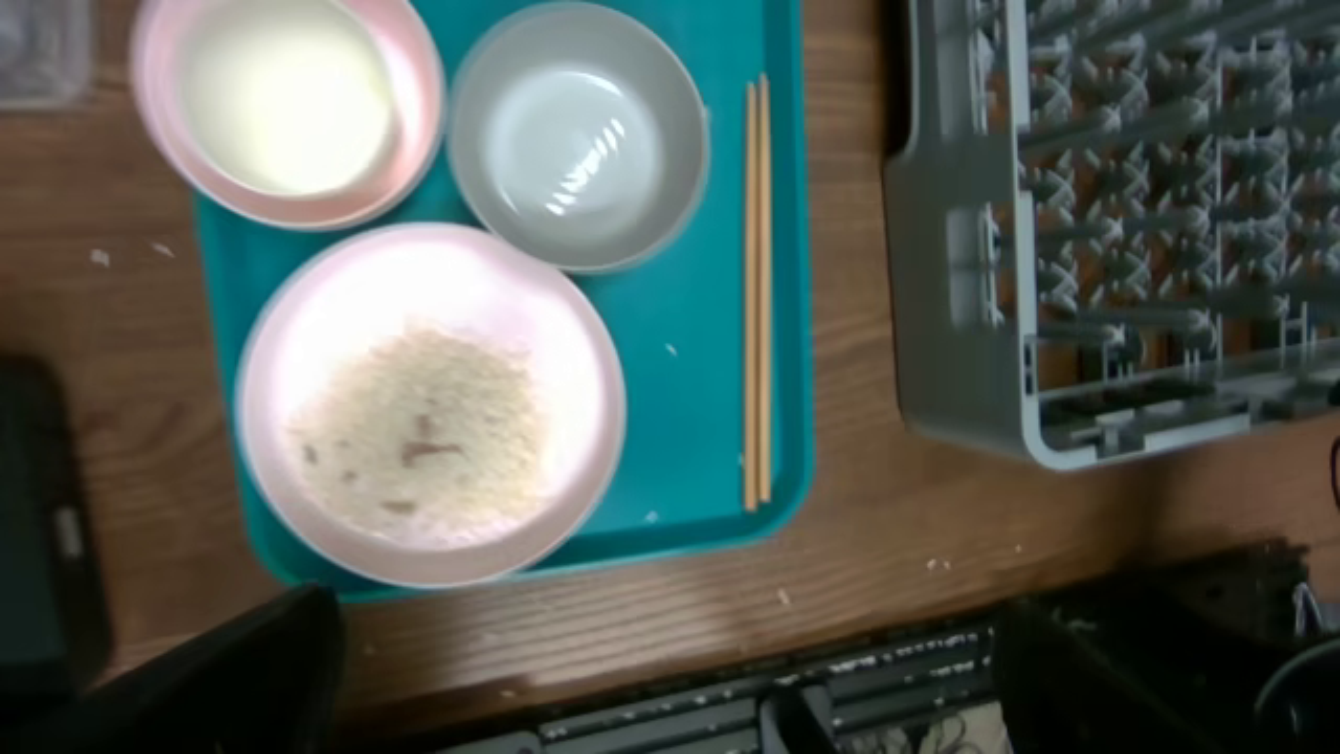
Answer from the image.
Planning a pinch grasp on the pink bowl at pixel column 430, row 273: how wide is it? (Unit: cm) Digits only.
18.7
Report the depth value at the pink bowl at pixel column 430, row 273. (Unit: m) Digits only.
0.339
